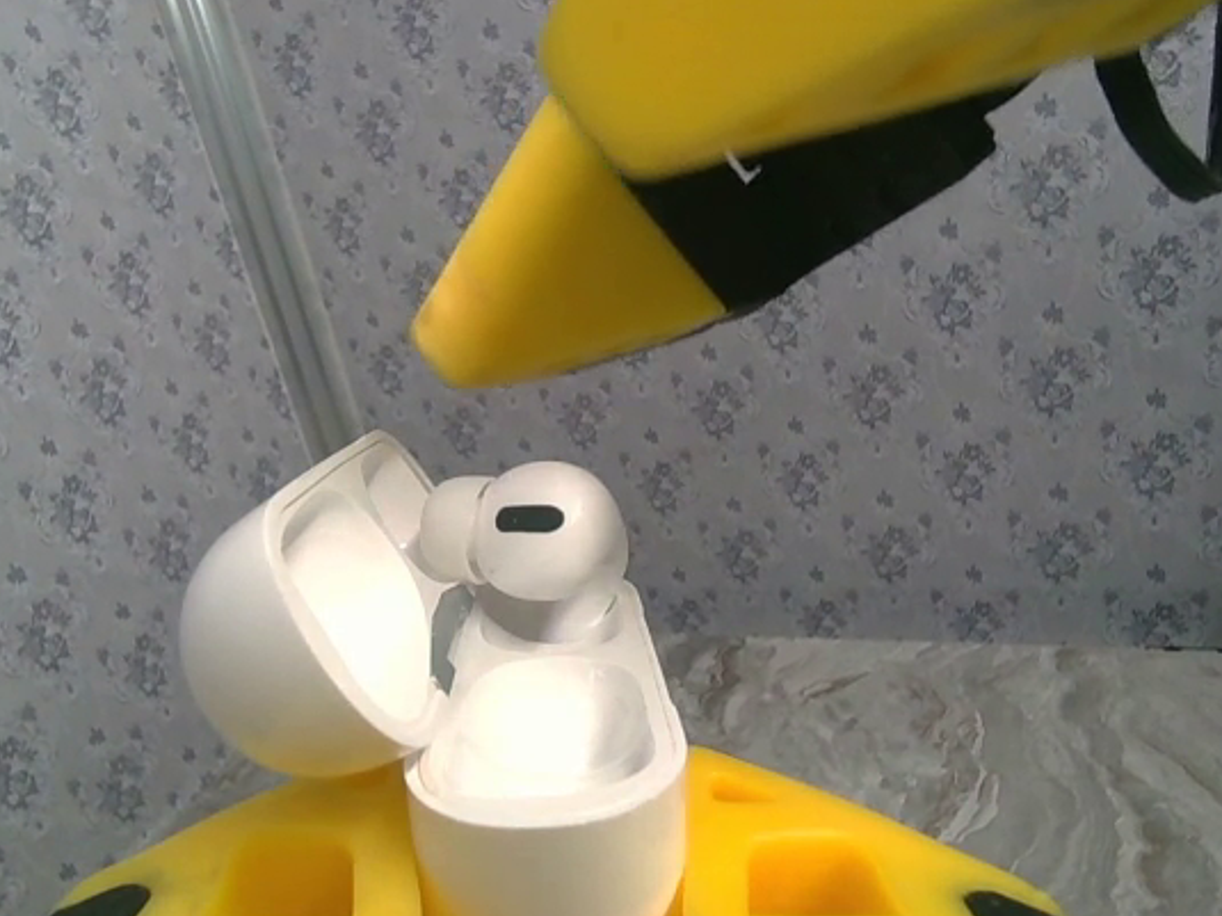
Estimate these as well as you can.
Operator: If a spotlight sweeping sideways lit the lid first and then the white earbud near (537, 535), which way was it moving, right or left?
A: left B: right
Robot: B
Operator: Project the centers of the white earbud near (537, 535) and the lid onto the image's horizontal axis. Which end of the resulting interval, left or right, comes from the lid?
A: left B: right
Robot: A
